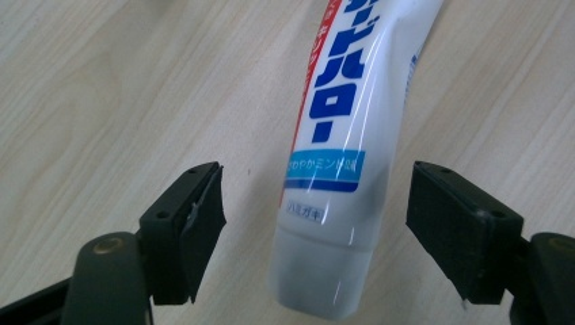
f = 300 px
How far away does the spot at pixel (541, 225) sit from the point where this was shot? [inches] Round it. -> ~5 inches
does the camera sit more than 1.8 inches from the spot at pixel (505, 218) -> yes
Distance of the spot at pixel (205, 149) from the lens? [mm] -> ~143 millimeters
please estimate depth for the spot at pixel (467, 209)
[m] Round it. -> ~0.07 meters
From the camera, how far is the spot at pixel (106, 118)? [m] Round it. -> ~0.14 meters
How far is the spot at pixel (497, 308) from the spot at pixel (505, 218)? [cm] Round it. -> ~9 centimeters
